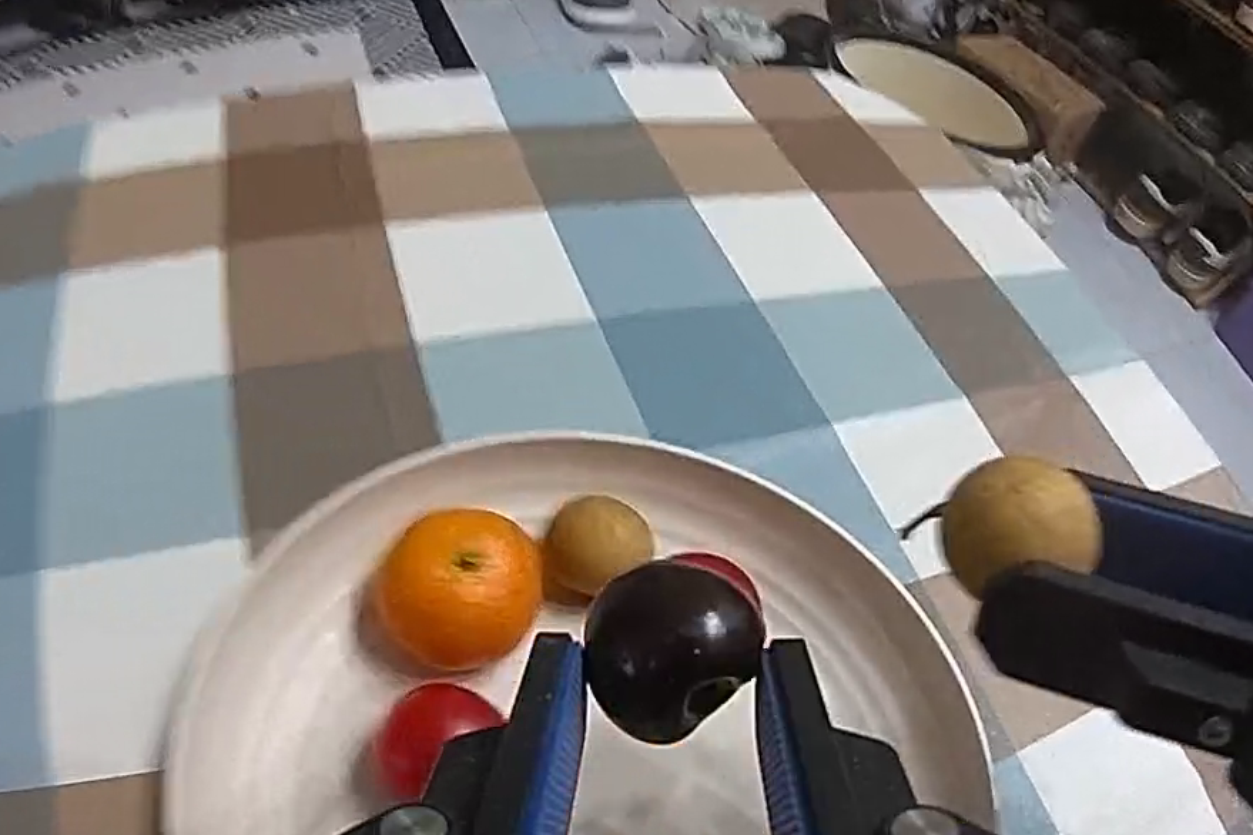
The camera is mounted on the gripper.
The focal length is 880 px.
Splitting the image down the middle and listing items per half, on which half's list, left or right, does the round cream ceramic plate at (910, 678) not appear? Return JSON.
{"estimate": "left"}

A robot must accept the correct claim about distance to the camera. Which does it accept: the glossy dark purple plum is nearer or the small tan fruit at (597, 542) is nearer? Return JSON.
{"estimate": "the glossy dark purple plum is nearer"}

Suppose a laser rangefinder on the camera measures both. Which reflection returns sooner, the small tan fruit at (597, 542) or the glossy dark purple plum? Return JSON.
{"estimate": "the glossy dark purple plum"}

